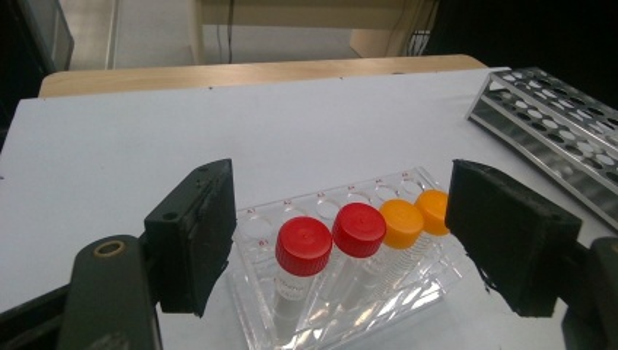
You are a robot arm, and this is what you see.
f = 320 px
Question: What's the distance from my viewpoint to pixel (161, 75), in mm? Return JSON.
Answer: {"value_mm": 453}

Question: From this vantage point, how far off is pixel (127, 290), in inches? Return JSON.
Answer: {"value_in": 2.0}

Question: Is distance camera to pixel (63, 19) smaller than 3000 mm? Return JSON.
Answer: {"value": true}

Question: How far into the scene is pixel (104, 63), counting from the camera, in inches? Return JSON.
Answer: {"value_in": 66.1}

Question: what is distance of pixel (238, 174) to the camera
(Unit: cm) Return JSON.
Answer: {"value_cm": 31.3}

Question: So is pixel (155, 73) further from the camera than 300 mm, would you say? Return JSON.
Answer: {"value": true}

